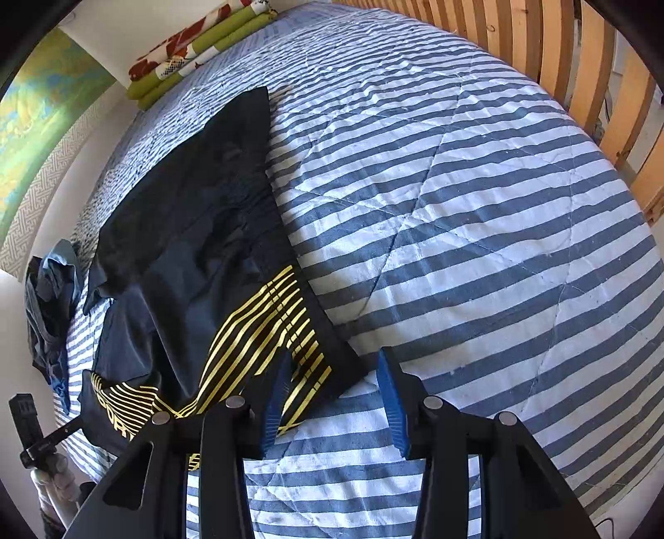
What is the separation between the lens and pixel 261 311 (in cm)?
15.3

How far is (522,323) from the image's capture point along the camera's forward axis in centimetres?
10.7

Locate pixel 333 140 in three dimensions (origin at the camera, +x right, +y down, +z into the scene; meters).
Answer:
(0.001, -0.126, 0.195)

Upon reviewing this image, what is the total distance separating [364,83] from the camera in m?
0.21

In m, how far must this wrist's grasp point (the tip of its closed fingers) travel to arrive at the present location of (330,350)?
0.007

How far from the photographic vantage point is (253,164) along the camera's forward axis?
21.3 cm

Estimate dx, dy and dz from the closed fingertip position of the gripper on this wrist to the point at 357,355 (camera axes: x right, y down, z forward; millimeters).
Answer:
(12, 1, 5)

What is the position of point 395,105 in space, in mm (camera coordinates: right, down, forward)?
(57, -164, 185)

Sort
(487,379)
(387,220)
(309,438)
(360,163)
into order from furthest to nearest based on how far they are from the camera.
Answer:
(360,163), (387,220), (309,438), (487,379)

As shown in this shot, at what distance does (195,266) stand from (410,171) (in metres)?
0.18

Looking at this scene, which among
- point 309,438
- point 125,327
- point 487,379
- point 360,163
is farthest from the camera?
point 125,327

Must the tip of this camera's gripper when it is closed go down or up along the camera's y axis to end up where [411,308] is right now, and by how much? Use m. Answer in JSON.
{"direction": "up", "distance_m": 0.025}

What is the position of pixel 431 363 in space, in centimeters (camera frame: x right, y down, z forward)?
(5.0, 4.0, 11.9)

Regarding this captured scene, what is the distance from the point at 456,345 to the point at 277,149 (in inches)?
8.78

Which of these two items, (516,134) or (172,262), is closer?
(516,134)

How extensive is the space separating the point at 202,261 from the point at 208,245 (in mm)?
15

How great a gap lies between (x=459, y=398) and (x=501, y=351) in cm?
3.2

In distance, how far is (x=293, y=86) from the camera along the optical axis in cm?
26.1

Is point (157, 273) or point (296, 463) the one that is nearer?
point (296, 463)

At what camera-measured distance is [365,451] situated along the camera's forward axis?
11.4 centimetres

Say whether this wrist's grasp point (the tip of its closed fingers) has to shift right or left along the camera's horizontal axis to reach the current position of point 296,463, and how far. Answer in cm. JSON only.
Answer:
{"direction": "left", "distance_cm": 2.2}

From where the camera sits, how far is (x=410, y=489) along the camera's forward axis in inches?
3.89

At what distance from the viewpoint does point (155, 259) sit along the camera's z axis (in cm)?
22.3

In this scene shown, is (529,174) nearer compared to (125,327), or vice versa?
(529,174)

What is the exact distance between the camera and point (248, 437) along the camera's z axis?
2.52 inches

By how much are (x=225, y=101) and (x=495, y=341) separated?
1.608 ft

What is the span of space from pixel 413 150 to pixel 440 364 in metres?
0.15
